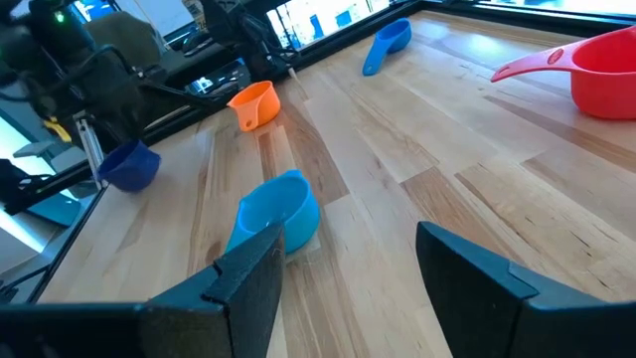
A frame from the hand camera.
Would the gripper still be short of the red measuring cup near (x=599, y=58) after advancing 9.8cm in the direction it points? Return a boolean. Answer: true
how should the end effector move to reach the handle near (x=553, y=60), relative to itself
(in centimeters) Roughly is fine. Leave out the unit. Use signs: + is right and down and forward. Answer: [+19, -6, +20]
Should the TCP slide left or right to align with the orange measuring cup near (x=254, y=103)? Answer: left
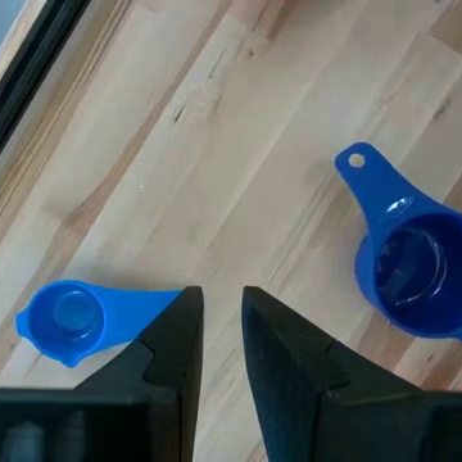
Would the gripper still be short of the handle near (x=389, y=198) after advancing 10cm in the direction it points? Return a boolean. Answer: true
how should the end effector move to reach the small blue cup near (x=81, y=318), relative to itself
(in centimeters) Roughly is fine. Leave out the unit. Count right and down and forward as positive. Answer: [-10, +12, +19]
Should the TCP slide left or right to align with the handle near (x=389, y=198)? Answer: right
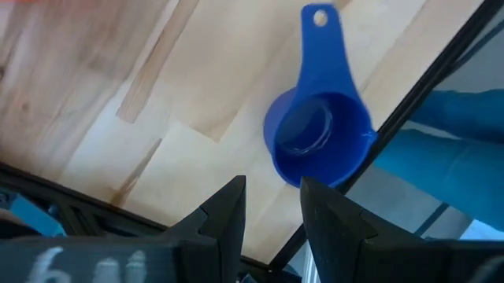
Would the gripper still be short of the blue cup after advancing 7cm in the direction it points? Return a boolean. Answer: true
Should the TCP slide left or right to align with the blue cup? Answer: right
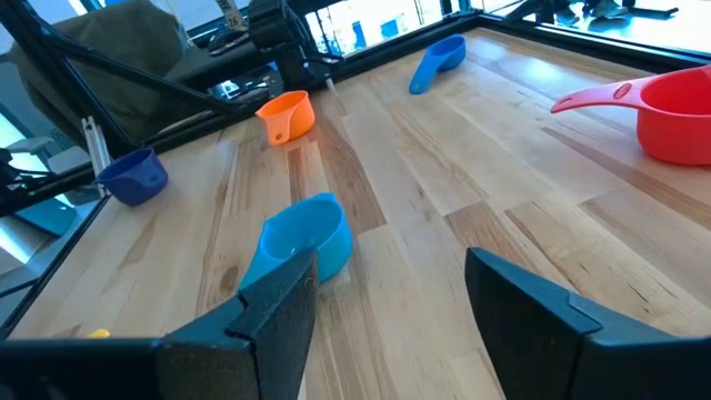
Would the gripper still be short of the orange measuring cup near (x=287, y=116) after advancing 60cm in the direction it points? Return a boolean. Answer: false
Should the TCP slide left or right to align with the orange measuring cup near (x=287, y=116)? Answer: left
